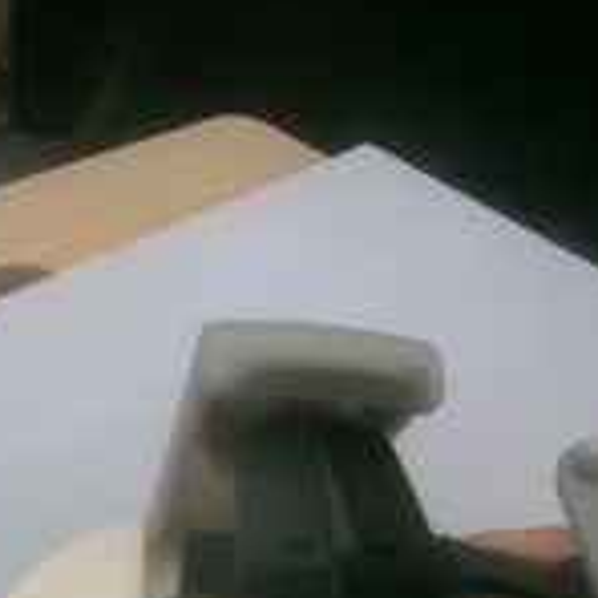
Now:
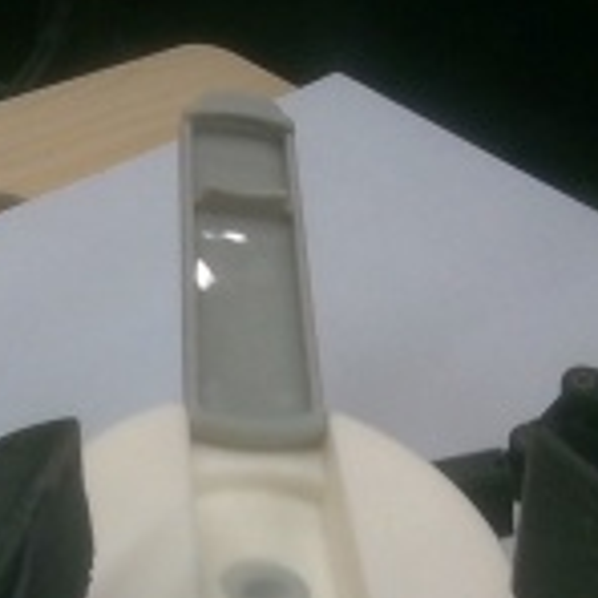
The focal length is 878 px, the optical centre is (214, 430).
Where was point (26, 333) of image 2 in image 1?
[42, 408]
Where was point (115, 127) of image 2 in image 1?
[147, 198]
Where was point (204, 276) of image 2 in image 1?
moved
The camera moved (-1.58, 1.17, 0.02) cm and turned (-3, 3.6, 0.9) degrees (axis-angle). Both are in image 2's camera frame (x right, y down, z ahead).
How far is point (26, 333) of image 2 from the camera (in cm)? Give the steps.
Same point in image 1: (42, 408)
Lens distortion: small
Without the rotation = (42, 408) rotated by (3, -3.6, -0.9) degrees = (-17, 364)
Parallax in x = -17 - 26 = -43 px
Pixels from centre = -17 - 214 = -231 px
Depth = (focal length × move right - pixels from centre × move ahead) / parallax = (878 × (-1.58) - (-231) × 0.02) / (-43) = (-1387.24 - (-4.62)) / (-43) = -1382.62 / (-43) = 32.2 cm
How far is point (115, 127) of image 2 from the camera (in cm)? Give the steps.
Same point in image 1: (147, 198)
Lens distortion: small
Without the rotation = (147, 198) rotated by (3, -3.6, -0.9) degrees = (86, 148)
Parallax in x = 86 - 115 = -29 px
Pixels from centre = 86 - 214 = -128 px
Depth = (focal length × move right - pixels from centre × move ahead) / parallax = (878 × (-1.58) - (-128) × 0.02) / (-29) = (-1387.24 - (-2.56)) / (-29) = -1384.68 / (-29) = 47.7 cm
